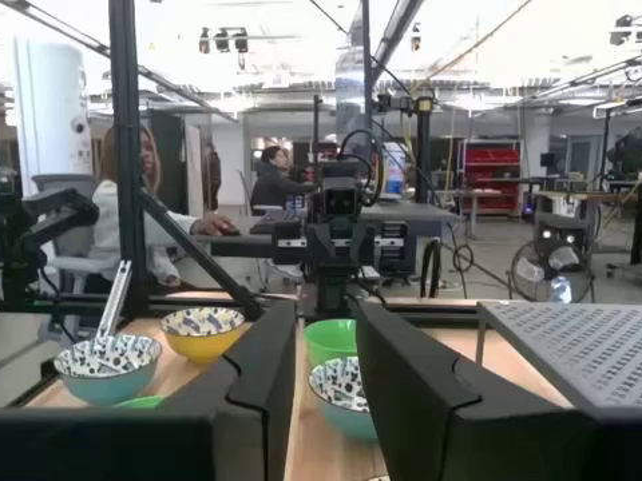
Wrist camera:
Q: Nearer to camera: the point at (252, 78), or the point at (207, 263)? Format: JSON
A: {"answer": "point at (207, 263)"}
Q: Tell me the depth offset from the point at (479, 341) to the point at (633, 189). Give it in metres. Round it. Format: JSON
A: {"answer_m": 3.1}
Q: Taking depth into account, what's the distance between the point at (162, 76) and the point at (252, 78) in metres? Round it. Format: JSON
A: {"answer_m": 0.9}
